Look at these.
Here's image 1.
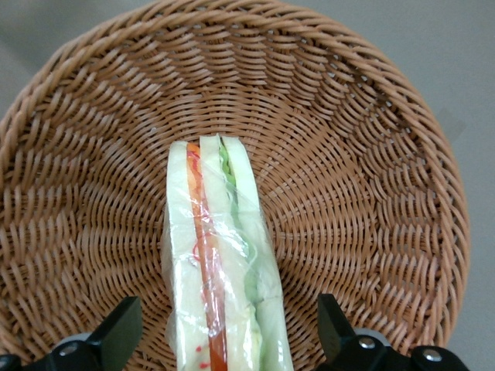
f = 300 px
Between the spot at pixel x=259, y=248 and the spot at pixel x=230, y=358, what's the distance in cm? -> About 4.9 centimeters.
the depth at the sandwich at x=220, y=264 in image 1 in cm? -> About 13.7 centimeters.
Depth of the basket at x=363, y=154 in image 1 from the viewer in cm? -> About 21.2 centimeters.
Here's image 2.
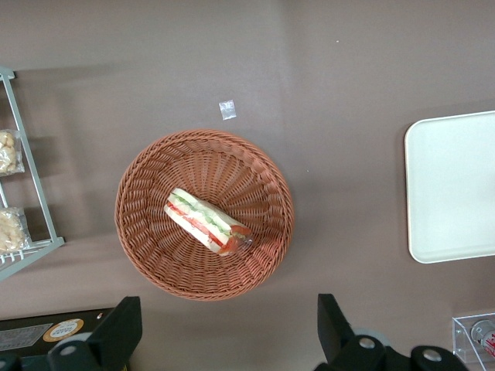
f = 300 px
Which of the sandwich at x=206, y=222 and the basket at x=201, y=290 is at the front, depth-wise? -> The sandwich.
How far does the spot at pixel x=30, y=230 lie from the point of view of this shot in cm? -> About 55.7 centimeters.
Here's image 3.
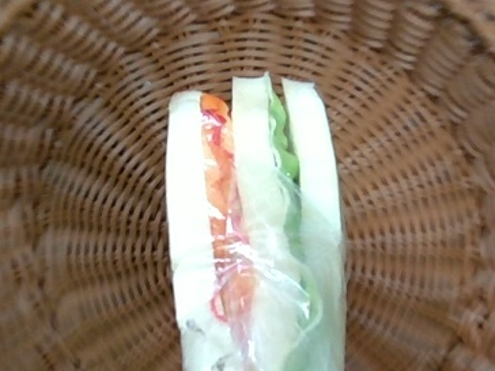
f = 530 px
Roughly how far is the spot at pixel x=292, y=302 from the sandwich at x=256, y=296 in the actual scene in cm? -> About 0.8 centimeters.
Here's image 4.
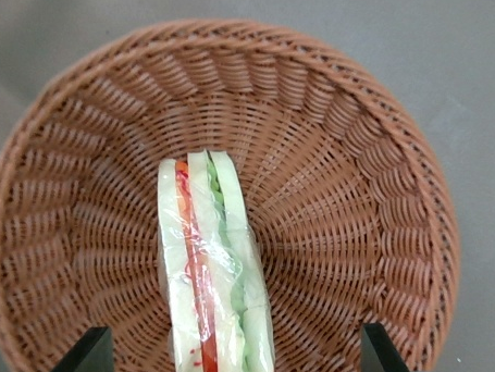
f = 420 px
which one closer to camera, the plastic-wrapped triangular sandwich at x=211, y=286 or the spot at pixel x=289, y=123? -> The plastic-wrapped triangular sandwich at x=211, y=286.
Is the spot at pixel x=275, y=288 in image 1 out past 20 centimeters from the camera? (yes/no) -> No.
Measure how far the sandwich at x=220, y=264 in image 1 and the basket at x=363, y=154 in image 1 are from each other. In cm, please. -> About 13.3 centimeters.
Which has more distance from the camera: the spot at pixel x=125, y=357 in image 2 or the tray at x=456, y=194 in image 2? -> The tray at x=456, y=194 in image 2.
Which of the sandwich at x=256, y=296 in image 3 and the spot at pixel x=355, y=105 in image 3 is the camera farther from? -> The spot at pixel x=355, y=105 in image 3.
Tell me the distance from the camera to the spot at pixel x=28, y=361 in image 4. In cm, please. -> About 27.4 centimeters.
